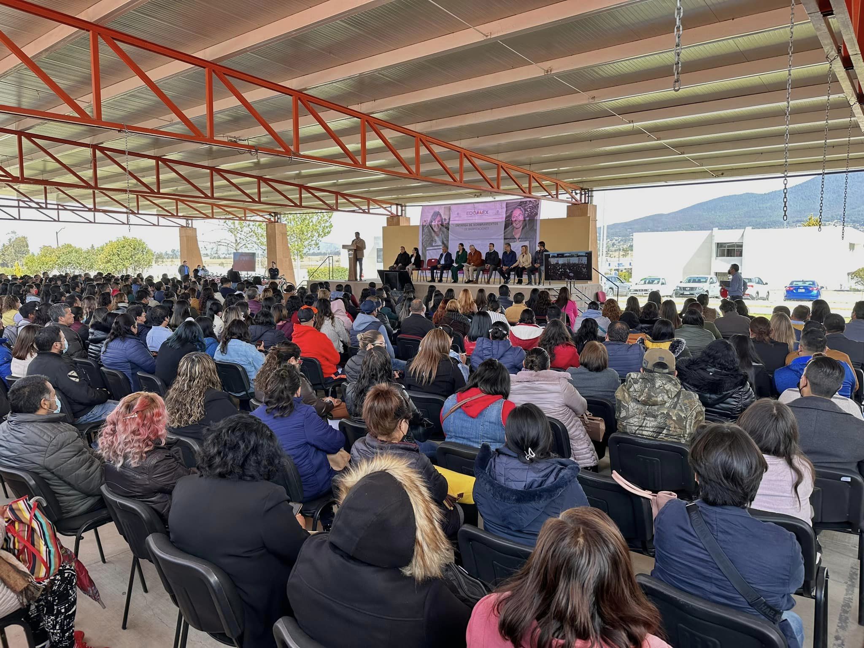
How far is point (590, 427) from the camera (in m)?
3.80
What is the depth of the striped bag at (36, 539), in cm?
191.8
